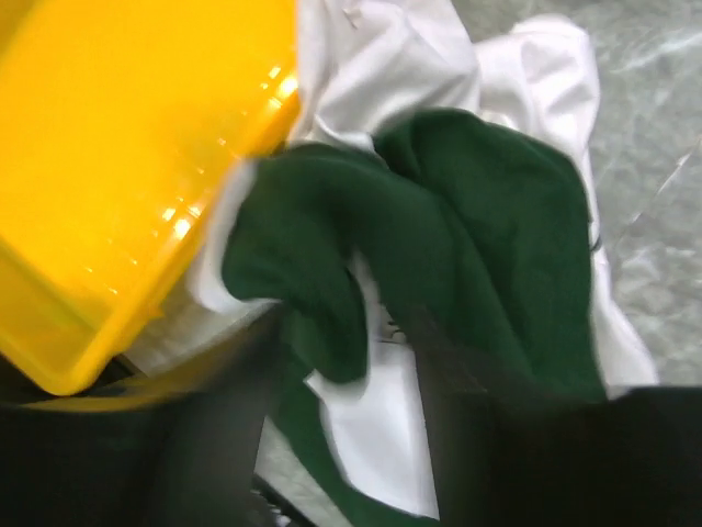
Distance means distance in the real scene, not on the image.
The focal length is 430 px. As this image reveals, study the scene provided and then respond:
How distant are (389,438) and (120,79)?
320mm

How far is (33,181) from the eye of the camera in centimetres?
32.7

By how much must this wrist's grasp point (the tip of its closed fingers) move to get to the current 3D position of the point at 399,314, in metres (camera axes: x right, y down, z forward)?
(0.028, 0.011, 0.090)

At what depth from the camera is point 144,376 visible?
324 mm

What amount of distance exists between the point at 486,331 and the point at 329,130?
0.138 metres

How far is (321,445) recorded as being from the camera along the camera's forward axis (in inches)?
11.80

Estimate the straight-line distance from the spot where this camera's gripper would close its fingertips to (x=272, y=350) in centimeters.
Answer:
3.1

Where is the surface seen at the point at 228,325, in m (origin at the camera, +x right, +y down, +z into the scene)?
(-0.096, 0.047, 0.317)

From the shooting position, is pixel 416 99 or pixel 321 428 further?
pixel 321 428

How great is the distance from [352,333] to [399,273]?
4.0 cm

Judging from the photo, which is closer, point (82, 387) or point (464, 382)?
point (464, 382)

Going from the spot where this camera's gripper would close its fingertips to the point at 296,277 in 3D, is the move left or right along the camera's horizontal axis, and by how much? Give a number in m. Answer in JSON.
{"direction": "left", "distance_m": 0.024}

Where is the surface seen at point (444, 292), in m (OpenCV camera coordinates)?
(0.048, 0.017, 0.242)

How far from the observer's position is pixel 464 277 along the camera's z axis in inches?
9.69

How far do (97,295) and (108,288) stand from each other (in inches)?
0.42

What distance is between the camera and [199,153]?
31.5cm

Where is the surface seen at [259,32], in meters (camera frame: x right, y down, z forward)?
(-0.072, -0.166, 0.310)

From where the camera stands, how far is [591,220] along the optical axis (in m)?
0.262

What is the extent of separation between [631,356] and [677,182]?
124 millimetres

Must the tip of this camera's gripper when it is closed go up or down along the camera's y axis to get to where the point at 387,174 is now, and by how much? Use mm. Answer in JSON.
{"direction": "up", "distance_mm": 64}

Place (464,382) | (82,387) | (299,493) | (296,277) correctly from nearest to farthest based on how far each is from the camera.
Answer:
(464,382) < (296,277) < (82,387) < (299,493)

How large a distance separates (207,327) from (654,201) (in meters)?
0.325

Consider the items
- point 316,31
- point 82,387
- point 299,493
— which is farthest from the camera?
point 299,493

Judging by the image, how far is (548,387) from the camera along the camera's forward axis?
0.236 m

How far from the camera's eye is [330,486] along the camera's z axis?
30.1 cm

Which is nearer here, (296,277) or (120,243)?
(296,277)

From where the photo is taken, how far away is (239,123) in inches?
12.28
